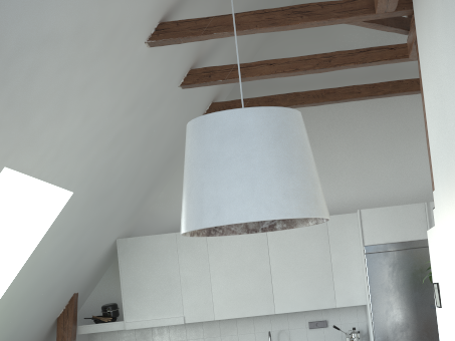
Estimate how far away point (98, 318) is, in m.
9.056
